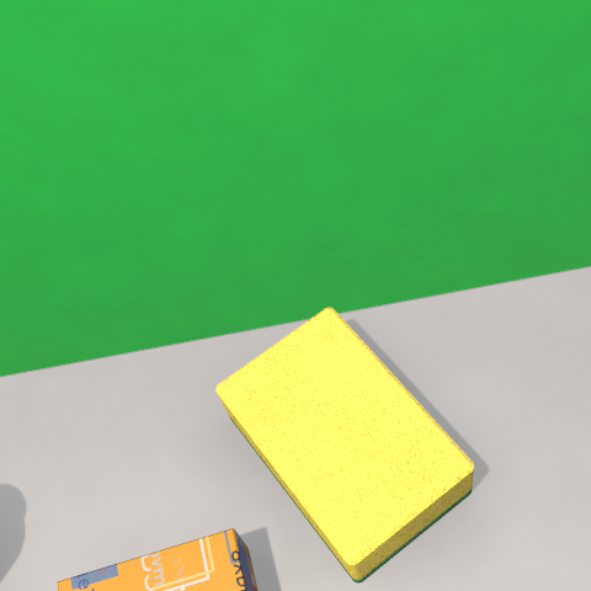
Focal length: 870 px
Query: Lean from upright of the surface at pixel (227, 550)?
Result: 90 deg
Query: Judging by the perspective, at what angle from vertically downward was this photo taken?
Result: 32 deg
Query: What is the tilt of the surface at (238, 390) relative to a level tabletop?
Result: 0 deg
